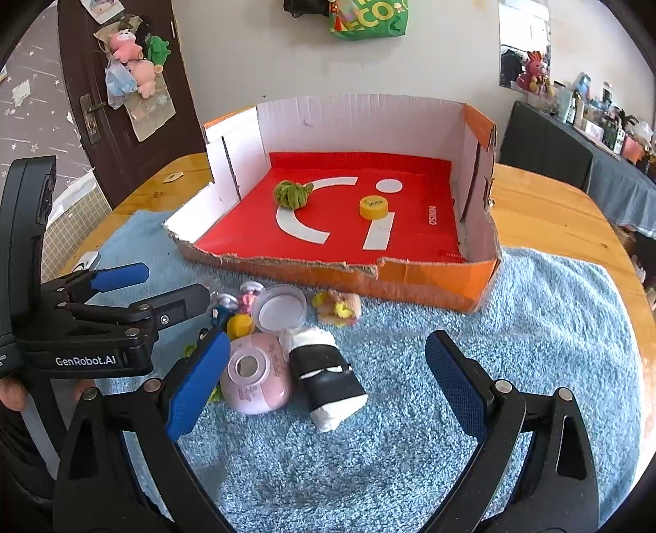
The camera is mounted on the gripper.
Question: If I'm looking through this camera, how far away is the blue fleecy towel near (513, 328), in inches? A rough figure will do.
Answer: The blue fleecy towel near (513, 328) sits about 6 in away.

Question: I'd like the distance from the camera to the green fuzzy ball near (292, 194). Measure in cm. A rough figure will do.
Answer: I'd say 26 cm.

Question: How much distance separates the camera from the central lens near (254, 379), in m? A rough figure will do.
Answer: It's 0.13 m away.

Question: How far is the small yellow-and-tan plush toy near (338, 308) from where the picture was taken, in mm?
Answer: The depth is 160 mm.

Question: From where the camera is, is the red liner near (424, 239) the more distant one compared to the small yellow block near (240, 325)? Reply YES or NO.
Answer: YES

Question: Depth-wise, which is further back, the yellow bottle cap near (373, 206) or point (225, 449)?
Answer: Probably the yellow bottle cap near (373, 206).

